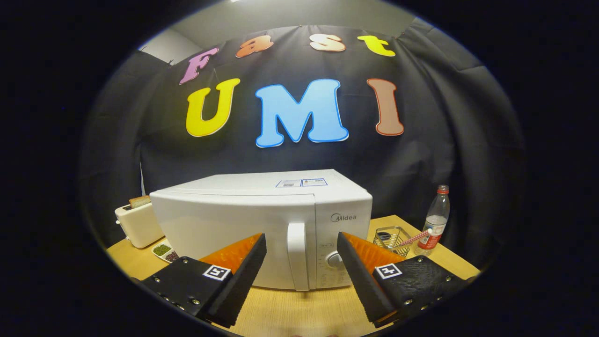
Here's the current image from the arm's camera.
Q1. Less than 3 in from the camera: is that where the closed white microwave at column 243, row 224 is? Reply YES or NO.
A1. NO

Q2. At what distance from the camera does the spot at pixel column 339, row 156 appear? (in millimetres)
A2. 550 mm, roughly.

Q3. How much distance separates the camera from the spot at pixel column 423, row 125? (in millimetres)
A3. Somewhere near 467 mm.

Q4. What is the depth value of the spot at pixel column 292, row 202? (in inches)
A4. Roughly 6.6 in.

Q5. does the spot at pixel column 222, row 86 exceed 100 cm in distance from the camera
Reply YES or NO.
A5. NO

